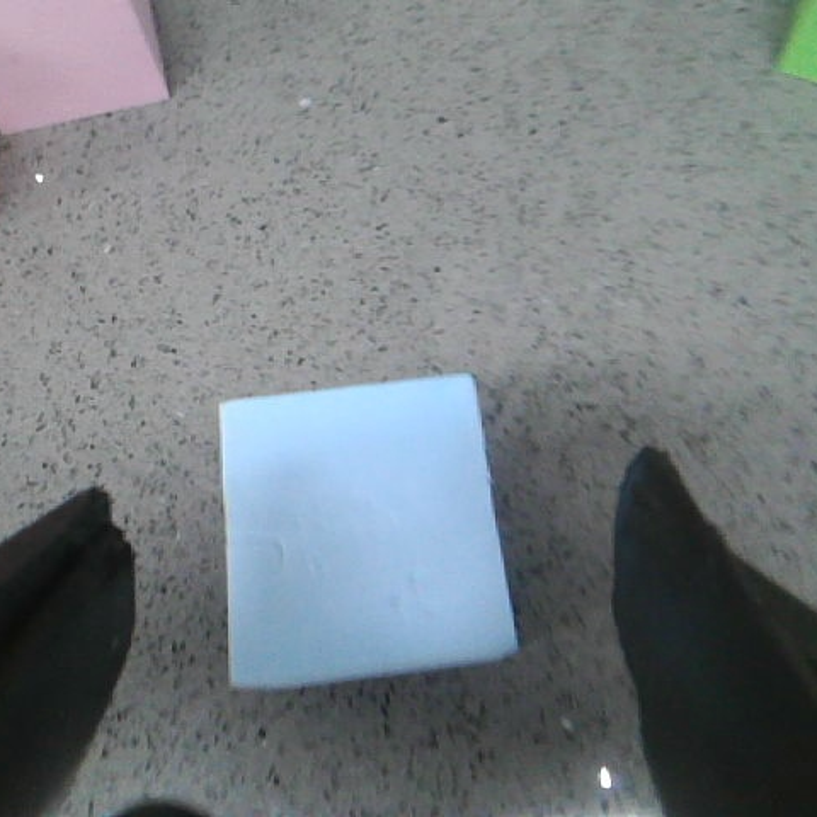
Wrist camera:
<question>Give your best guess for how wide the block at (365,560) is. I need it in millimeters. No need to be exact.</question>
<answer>That'd be about 58 millimeters.</answer>
